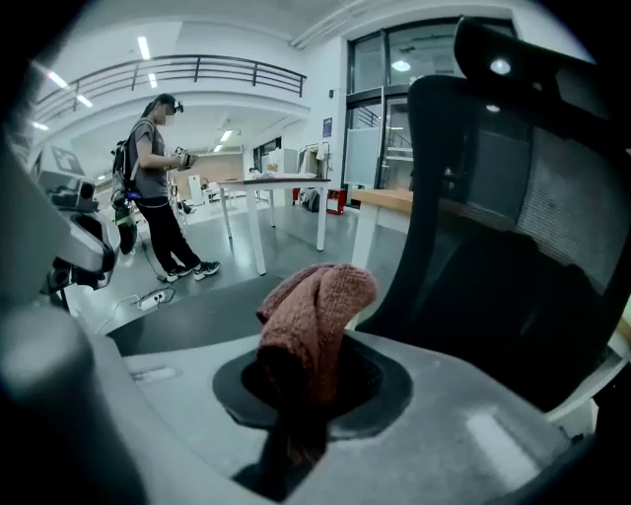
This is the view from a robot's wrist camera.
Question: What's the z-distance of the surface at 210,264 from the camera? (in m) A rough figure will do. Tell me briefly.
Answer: Somewhere near 1.2 m.

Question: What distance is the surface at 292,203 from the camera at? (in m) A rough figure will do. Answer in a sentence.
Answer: It's 3.7 m away.

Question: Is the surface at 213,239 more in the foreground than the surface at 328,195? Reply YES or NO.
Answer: YES

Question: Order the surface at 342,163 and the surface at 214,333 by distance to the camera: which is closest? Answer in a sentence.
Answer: That would be the surface at 214,333.

